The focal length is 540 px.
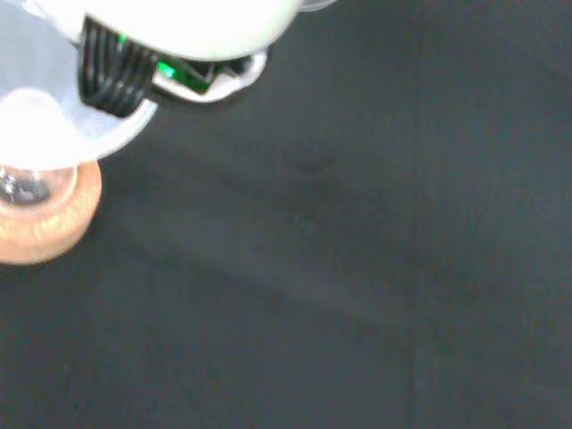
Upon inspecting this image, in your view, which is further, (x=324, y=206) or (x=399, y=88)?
(x=399, y=88)

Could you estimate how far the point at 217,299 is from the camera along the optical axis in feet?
1.178

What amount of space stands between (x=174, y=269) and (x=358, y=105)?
246 mm

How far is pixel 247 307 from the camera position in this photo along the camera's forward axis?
36.7 centimetres

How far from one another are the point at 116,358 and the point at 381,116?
0.323 m

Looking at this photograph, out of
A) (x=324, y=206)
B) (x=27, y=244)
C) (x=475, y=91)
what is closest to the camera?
(x=27, y=244)

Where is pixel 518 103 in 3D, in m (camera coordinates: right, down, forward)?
(0.268, -0.131, 0.641)

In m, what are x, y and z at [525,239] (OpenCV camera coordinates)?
(0.235, 0.024, 0.545)

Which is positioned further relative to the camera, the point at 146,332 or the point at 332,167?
the point at 332,167

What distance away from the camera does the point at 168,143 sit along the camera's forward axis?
388 mm

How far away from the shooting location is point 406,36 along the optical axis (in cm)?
58.4

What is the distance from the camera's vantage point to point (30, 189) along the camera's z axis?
289 millimetres

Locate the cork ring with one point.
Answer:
(45,223)

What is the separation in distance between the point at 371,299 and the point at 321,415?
9.8 cm

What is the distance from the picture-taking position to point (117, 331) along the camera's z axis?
0.321m

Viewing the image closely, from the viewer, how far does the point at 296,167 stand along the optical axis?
43.7 centimetres

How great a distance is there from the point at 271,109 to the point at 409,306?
0.195m

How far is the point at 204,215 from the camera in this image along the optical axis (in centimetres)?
37.9
